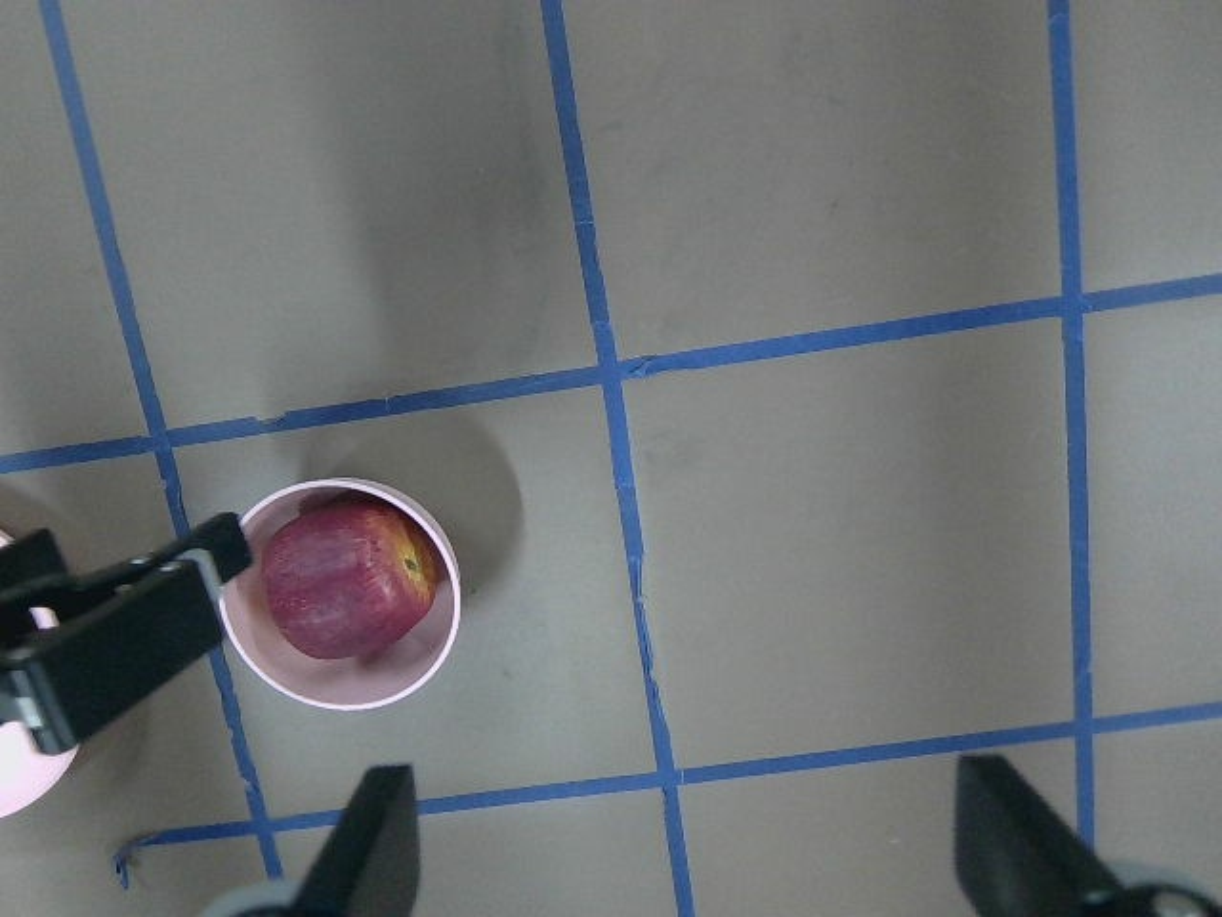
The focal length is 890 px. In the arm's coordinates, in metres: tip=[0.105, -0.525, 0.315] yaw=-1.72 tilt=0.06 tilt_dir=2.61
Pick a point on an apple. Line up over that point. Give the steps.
Apple: pixel (350, 572)
Going straight down, the gripper lands at: (656, 471)
Error right in the picture ≈ -0.147 m
Error up in the picture ≈ -0.034 m
Picture right, in the arm's axes = (cos(yaw), sin(yaw)) = (cos(-1.72), sin(-1.72)) = (-0.149, -0.989)
Picture up, in the arm's axes = (-sin(yaw), cos(yaw)) = (0.989, -0.149)
Move = error right · picture right + error up · picture up = -0.147 · (-0.149, -0.989) + (-0.034) · (0.989, -0.149) = (-0.012, 0.150) m
Target = tip + move = (0.105, -0.525) + (-0.012, 0.150) = (0.093, -0.375) m
Length of the move = √((-0.012)² + 0.150²) = 0.150 m
Lined up to begin with (within 0.02 m)? 0.150 ≥ 0.02, so no
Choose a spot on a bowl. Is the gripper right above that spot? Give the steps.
Bowl: pixel (363, 682)
Going straight down, the gripper lands at: (656, 471)
Error right in the picture ≈ -0.155 m
Error up in the picture ≈ -0.103 m
Picture right, in the arm's axes = (cos(yaw), sin(yaw)) = (cos(-1.72), sin(-1.72)) = (-0.149, -0.989)
Picture up, in the arm's axes = (-sin(yaw), cos(yaw)) = (0.989, -0.149)
Move = error right · picture right + error up · picture up = -0.155 · (-0.149, -0.989) + (-0.103) · (0.989, -0.149) = (-0.079, 0.169) m
Target = tip + move = (0.105, -0.525) + (-0.079, 0.169) = (0.026, -0.356) m
Length of the move = √((-0.079)² + 0.169²) = 0.187 m
Lined up (within 0.02 m)? 0.187 ≥ 0.02, so no
